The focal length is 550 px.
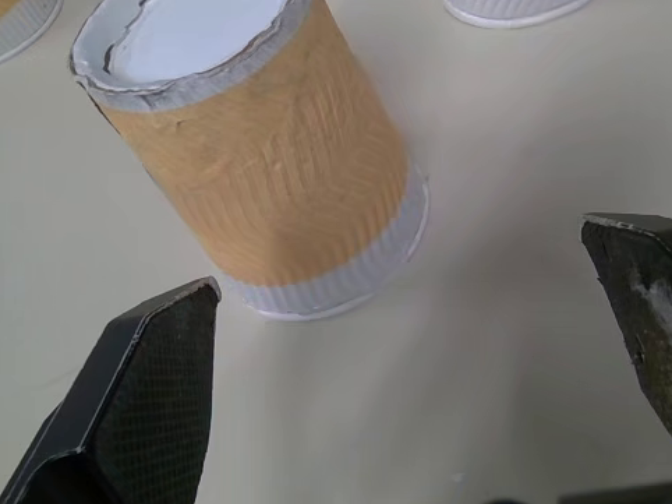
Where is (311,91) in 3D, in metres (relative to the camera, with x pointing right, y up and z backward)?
(-0.005, 0.035, -0.118)

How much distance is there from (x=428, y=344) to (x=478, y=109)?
87 millimetres

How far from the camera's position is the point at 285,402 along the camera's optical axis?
0.485ft

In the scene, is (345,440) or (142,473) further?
(345,440)

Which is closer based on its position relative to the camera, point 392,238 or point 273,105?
point 273,105

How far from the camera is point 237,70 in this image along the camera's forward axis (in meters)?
0.106

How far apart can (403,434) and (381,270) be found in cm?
4.5

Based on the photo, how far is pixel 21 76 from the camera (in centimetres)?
25.6

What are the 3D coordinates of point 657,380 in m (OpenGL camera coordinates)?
(0.047, -0.019, -0.080)

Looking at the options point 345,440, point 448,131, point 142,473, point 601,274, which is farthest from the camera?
point 448,131

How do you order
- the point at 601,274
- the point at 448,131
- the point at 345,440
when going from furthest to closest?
1. the point at 448,131
2. the point at 345,440
3. the point at 601,274

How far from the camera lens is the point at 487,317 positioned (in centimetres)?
14.8

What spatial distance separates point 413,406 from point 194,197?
0.246 feet

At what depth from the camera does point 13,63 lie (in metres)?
0.262

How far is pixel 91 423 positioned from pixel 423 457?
0.091m

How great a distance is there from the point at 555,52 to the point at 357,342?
12.9 cm

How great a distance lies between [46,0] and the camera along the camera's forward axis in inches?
11.24

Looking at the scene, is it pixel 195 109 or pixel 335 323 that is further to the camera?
pixel 335 323

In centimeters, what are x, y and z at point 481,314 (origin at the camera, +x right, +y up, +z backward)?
(4.0, -1.7, -14.9)

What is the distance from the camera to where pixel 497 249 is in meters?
0.158

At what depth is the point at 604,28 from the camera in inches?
7.78

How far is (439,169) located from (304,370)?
0.077 metres

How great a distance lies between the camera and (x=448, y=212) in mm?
168
